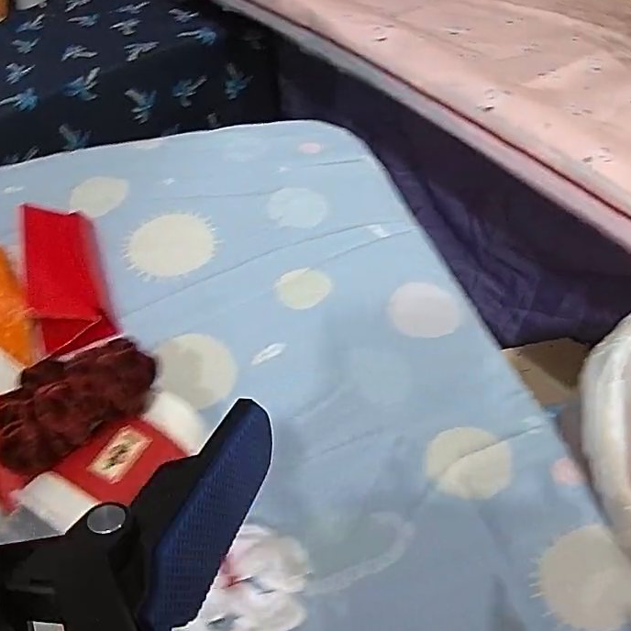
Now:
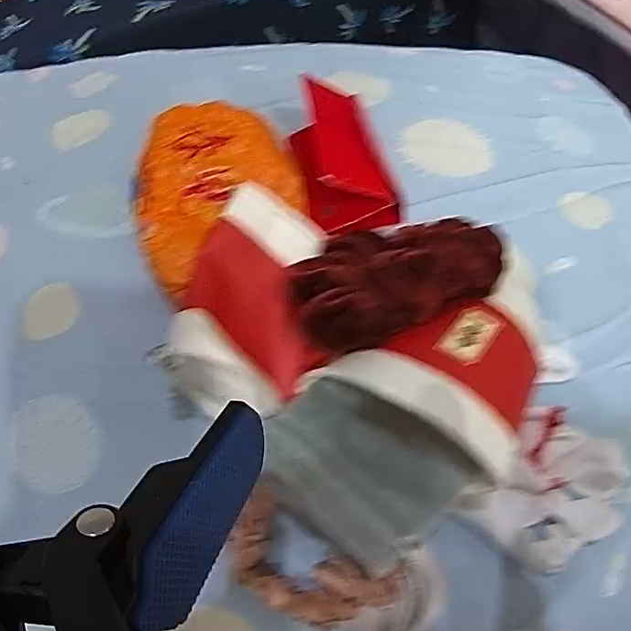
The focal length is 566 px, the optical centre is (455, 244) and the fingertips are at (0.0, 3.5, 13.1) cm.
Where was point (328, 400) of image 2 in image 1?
[26, 517]
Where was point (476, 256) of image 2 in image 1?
[110, 383]
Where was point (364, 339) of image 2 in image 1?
[38, 465]
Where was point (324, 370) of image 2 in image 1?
[22, 490]
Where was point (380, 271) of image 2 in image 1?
[36, 405]
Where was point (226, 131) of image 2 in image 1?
out of view
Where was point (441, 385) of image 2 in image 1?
[85, 504]
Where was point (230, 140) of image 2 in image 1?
out of view
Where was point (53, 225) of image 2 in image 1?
out of view
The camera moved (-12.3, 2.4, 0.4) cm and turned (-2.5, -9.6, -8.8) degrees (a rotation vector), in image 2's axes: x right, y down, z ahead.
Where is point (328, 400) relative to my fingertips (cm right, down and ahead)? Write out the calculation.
In image 1: (26, 517)
Lens distortion: too large to triangulate
Estimated depth ~ 20.6 cm
Right of the camera ~ -4.8 cm
Down from the camera ~ 5.9 cm
Offset = (right, down, depth) - fingertips = (-4.8, 5.9, 20.6) - (0.0, 3.5, 13.1) = (-4.8, 2.4, 7.5) cm
If I closed now, would that point be between the fingertips? no
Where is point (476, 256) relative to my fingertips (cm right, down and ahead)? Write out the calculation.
In image 1: (110, 383)
Lens distortion: too large to triangulate
Estimated depth ~ 22.3 cm
Right of the camera = (x - centre x) * depth / focal length = (476 - 455) * 22.3 / 566 = 0.8 cm
Down from the camera = (y - centre y) * depth / focal length = (256 - 244) * 22.3 / 566 = 0.5 cm
Offset = (right, down, depth) - fingertips = (0.8, 0.5, 22.3) - (0.0, 3.5, 13.1) = (0.8, -3.0, 9.2) cm
If I closed now, would that point be between the fingertips? no
